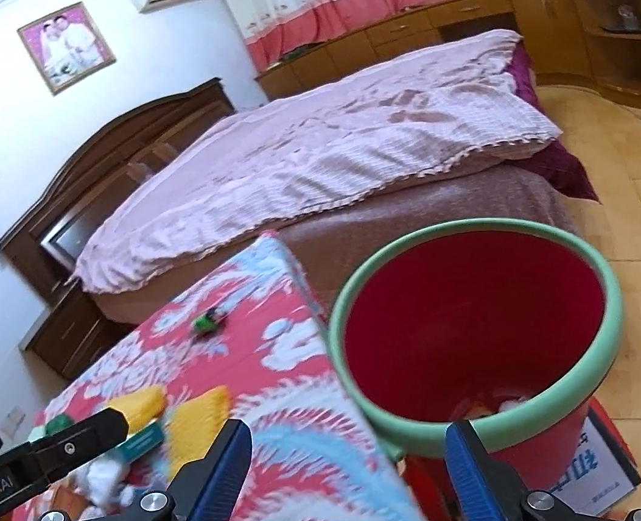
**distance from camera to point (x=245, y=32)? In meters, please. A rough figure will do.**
3.1 m

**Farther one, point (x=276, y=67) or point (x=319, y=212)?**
Point (x=276, y=67)

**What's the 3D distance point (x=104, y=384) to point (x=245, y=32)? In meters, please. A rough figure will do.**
3.6 m

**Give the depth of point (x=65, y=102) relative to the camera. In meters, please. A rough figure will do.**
1.9 m

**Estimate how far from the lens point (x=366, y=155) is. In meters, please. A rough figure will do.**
0.7 m

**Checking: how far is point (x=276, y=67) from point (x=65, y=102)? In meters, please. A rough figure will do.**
1.9 m

